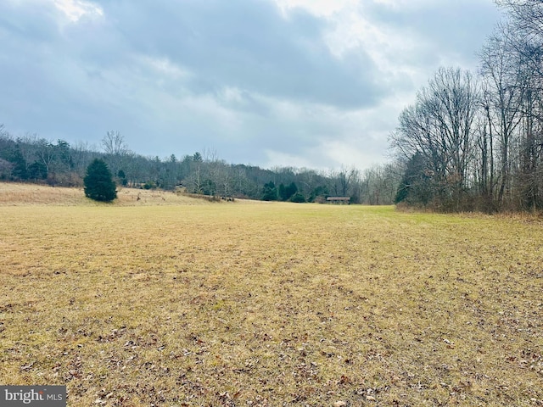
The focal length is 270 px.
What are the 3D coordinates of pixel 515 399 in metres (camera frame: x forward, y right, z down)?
(2.92, 2.61, 2.10)

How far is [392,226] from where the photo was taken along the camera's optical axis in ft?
50.8

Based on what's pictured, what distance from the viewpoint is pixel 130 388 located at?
302 centimetres

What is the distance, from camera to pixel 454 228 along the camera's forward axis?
1420 cm

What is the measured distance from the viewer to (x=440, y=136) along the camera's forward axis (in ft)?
92.3

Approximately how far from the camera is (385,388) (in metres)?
3.09

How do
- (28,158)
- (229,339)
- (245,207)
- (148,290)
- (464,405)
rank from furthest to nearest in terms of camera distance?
(28,158) → (245,207) → (148,290) → (229,339) → (464,405)

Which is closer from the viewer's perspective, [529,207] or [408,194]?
[529,207]

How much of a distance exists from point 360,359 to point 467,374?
49.2 inches

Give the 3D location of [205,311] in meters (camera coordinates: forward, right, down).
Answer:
(4.99, -1.20, 1.98)

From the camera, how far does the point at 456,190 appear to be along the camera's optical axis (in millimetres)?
24859

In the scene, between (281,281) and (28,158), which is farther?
(28,158)

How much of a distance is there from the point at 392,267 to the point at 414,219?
14.0 m

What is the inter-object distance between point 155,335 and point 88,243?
744cm

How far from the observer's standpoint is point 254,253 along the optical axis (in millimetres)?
9219

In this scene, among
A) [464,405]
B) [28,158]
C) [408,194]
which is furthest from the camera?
[28,158]

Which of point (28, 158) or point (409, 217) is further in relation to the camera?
point (28, 158)

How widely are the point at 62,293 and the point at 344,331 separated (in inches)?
216

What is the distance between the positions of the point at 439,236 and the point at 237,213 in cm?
1807

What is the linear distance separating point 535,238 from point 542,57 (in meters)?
9.60

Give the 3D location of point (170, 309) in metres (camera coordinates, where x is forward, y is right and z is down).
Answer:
(5.02, -1.85, 1.96)

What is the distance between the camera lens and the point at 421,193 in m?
29.0

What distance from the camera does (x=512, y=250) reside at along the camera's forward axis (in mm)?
9094
